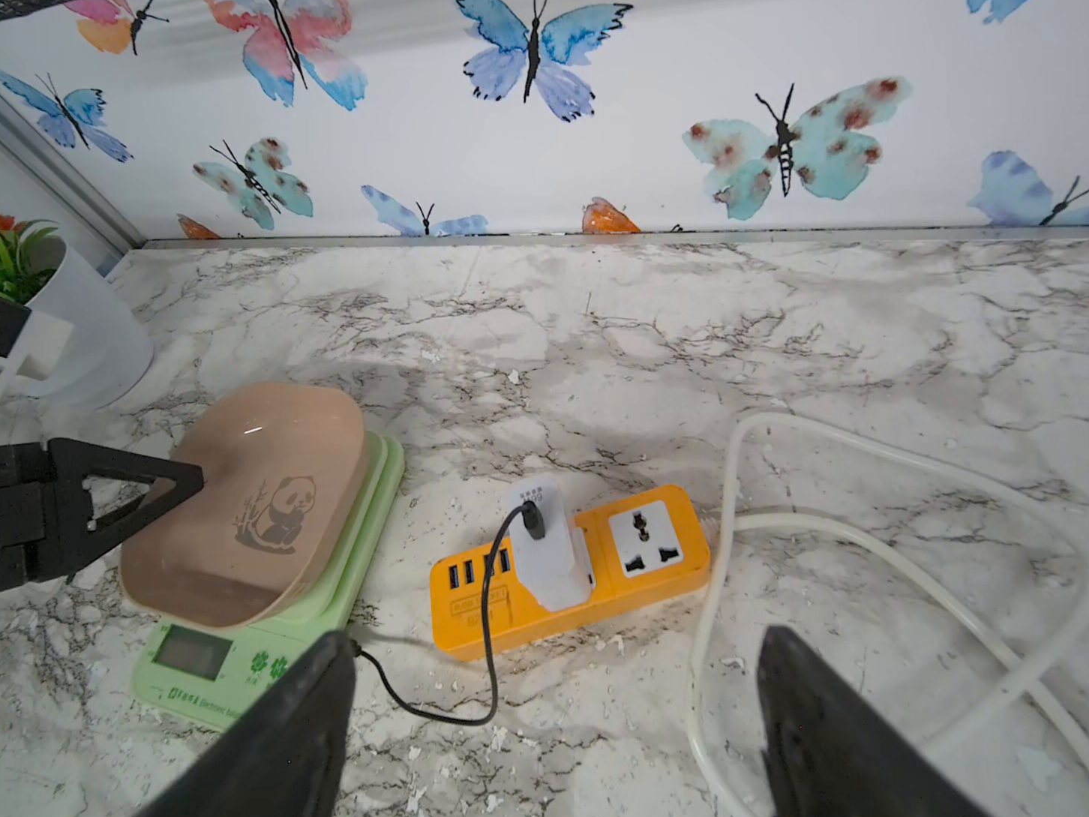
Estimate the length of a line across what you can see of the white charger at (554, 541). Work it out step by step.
Actual span ≈ 3.3 cm
Opposite edges: (514, 553), (580, 534)
Apparent span = √((580 - 514)² + (553 - 534)²) = 69 px
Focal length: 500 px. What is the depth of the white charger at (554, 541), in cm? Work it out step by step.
Distance from the camera = focal length × actual span / apparent span = 500 × 3.3 / 69 = 23.9 cm
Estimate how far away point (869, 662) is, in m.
0.254
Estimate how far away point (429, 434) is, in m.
0.391
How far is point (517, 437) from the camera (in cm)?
37.2
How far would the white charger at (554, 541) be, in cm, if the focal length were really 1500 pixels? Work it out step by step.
Distance from the camera = focal length × actual span / apparent span = 1500 × 3.3 / 69 = 71.7 cm
